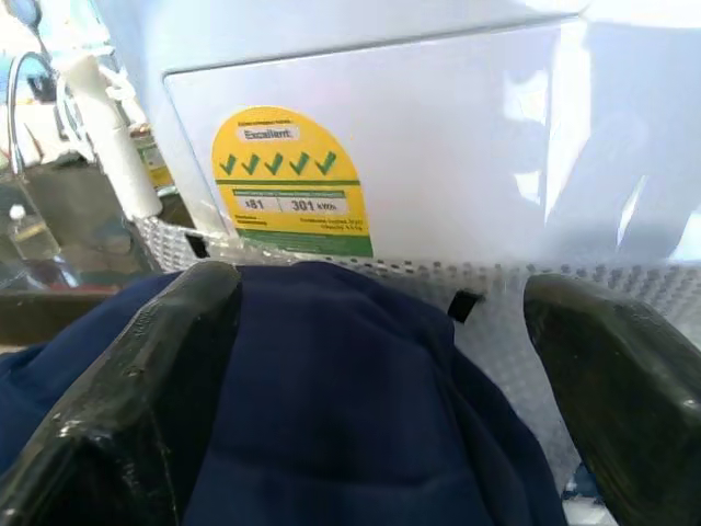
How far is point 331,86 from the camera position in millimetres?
201

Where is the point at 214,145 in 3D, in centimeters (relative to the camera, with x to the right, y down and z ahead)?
(-7.5, -6.1, 24.1)

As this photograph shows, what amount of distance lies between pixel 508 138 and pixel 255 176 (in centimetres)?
13.1

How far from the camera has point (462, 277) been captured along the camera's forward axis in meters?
0.242

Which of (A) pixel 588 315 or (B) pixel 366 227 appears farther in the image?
(B) pixel 366 227

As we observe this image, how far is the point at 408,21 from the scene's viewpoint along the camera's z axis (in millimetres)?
179

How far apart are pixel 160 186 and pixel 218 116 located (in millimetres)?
108

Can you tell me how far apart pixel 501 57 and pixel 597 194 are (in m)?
0.074

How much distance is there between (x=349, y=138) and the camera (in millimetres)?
214

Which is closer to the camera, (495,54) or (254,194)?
(495,54)

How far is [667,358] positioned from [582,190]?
0.500ft

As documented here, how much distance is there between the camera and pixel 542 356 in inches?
3.78

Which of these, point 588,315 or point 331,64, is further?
point 331,64

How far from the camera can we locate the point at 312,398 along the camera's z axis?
143 millimetres

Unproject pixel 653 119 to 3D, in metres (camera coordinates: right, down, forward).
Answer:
(0.117, -0.054, 0.173)

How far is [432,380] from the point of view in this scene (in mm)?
155

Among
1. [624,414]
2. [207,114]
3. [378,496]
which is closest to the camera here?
[624,414]

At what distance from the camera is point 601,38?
16.7 centimetres

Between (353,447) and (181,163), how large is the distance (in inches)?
7.66

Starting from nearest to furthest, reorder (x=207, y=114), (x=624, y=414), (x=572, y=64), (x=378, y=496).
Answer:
(x=624, y=414)
(x=378, y=496)
(x=572, y=64)
(x=207, y=114)

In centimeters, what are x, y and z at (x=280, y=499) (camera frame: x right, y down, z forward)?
(-2.0, 6.5, 12.1)

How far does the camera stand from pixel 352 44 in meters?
0.188
